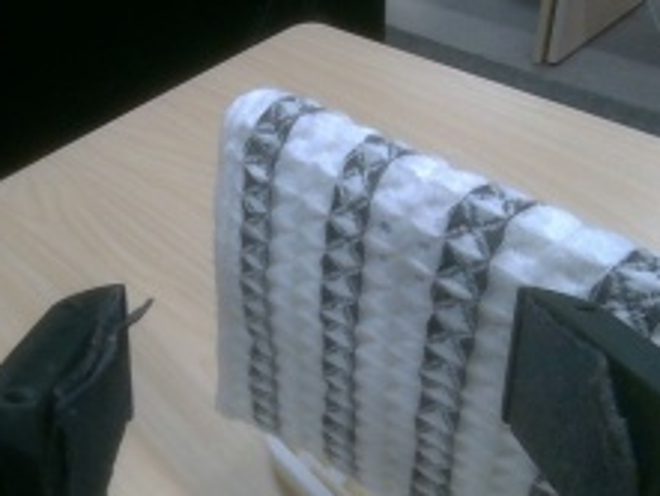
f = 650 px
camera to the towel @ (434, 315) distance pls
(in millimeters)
Close to 166 mm.
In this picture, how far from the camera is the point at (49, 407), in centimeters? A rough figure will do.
About 6 cm from the camera.
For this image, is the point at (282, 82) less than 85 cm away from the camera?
Yes.
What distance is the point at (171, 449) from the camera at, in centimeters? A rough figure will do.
Maybe 33 cm.
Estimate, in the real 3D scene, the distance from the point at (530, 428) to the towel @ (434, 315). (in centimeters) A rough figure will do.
Roughly 7 cm.
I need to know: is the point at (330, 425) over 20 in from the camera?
No.
